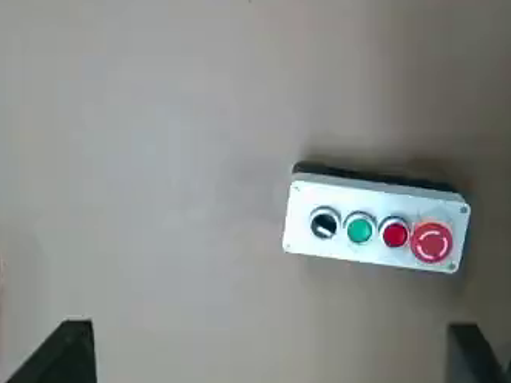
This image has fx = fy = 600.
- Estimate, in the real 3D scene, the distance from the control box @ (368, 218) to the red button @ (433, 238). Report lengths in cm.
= 6.1
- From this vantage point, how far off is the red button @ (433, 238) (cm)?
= 54.4
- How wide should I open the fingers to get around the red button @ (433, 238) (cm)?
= 3.8
